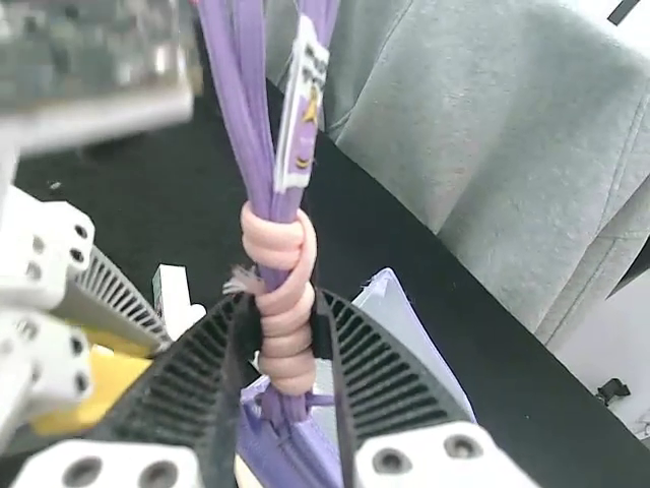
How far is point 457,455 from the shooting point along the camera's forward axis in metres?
0.078

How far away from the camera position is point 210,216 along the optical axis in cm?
36.6

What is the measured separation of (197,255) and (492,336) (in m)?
0.285

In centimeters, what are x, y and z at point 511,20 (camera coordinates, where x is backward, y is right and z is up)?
(-45.0, 18.6, 21.3)

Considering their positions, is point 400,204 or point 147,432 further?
point 400,204

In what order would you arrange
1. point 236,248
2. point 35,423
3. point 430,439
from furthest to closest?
point 236,248
point 35,423
point 430,439

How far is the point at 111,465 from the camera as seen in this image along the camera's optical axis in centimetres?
7.1

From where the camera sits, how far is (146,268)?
0.981 ft

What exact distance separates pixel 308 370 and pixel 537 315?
1.623 feet

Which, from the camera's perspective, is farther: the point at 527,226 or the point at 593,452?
the point at 527,226

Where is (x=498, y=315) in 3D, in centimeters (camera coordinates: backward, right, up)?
(-47.0, 18.1, -7.6)

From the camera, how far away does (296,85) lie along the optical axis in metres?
0.102

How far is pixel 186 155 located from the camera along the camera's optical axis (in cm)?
40.6

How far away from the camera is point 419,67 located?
1.644 feet

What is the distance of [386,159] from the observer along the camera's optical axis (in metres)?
0.567

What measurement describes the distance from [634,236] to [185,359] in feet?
1.810

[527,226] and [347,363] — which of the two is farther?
[527,226]

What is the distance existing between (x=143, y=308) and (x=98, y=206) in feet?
0.548

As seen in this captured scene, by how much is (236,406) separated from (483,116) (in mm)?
472

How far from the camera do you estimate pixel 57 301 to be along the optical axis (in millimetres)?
125

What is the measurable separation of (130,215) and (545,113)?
1.352 feet

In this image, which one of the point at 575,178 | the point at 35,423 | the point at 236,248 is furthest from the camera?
the point at 575,178

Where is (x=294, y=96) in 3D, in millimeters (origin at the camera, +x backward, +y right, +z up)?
(-103, -6, 32)
